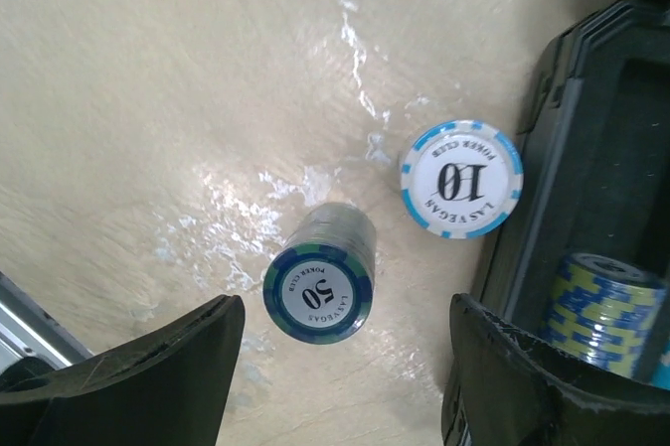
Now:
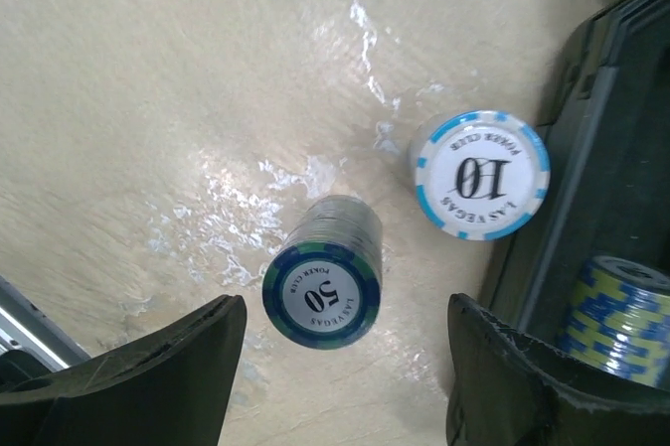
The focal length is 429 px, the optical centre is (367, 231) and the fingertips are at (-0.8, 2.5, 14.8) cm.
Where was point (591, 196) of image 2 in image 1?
[565, 196]
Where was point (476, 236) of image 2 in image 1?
[458, 235]
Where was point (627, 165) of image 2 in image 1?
[601, 168]
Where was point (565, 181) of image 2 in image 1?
[541, 183]
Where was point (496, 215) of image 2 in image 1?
[476, 215]
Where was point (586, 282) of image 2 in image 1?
[563, 277]
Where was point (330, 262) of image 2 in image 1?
[325, 262]
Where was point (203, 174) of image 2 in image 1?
[206, 185]
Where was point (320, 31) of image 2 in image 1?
[314, 51]
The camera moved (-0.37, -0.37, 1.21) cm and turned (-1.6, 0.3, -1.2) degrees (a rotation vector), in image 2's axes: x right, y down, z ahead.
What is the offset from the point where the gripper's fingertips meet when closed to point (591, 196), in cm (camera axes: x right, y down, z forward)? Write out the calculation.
Same point in image 1: (565, 196)
Lens distortion: small
With the camera's turn undone = (565, 196) rotated by (1.6, -0.3, 1.2) degrees = (564, 188)
Disparity in x = 564 - 591 = -27 px
Pixels from centre = 564 - 367 = 197 px
Depth = (focal length * move right - pixels from centre * move ahead) / disparity = (429 * (-0.37) - 197 * 1.21) / (-27) = (-158.73 - 238.37) / (-27) = -397.1 / (-27) = 14.7 cm
Right of the camera = (x - centre x) * depth / focal length = (591 - 367) * 14.7 / 429 = 7.7 cm
Down from the camera = (y - centre y) * depth / focal length = (196 - 231) * 14.7 / 429 = -1.2 cm
Offset = (right, down, depth) - fingertips = (7.7, -1.2, 14.7) - (-0.8, 2.5, 14.8) = (8.5, -3.7, -0.1) cm
Is that point where the fingertips would close? no
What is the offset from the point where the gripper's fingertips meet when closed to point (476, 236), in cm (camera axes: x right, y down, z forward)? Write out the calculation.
Same point in image 1: (458, 235)
Lens distortion: small
With the camera's turn undone = (458, 235) rotated by (1.6, -0.3, 1.2) degrees = (456, 225)
Disparity in x = 456 - 476 = -20 px
Pixels from centre = 456 - 367 = 89 px
Depth = (focal length * move right - pixels from centre * move ahead) / disparity = (429 * (-0.37) - 89 * 1.21) / (-20) = (-158.73 - 107.69) / (-20) = -266.42 / (-20) = 13.3 cm
Right of the camera = (x - centre x) * depth / focal length = (476 - 367) * 13.3 / 429 = 3.4 cm
Down from the camera = (y - centre y) * depth / focal length = (236 - 231) * 13.3 / 429 = 0.2 cm
Offset = (right, down, depth) - fingertips = (3.4, 0.2, 13.3) - (-0.8, 2.5, 14.8) = (4.2, -2.3, -1.5) cm
Is that point where the fingertips would close? no
